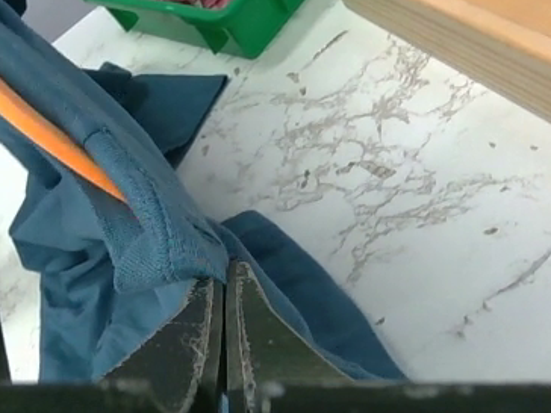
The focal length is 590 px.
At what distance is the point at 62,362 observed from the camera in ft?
1.308

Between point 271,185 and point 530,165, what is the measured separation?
167 millimetres

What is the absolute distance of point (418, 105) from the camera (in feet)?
1.332

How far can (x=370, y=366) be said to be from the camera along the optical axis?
30.9 centimetres

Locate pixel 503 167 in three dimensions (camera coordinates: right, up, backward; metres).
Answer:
(0.133, 0.023, -0.353)

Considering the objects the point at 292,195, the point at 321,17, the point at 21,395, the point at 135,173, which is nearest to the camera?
the point at 21,395

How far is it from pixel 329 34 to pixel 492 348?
0.289m

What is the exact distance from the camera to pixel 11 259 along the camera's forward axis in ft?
1.666

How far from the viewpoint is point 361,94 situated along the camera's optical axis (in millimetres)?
435

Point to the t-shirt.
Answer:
(133,223)

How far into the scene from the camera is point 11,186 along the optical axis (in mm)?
571

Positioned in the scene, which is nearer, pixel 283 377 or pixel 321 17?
pixel 283 377

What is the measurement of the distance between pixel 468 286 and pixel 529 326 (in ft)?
0.117

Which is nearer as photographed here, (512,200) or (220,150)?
(512,200)

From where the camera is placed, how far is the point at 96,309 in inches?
15.97

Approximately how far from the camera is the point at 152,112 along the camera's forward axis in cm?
52.1

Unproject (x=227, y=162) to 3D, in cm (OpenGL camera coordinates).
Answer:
(-3.7, 3.4, -45.4)

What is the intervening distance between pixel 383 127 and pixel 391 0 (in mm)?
91
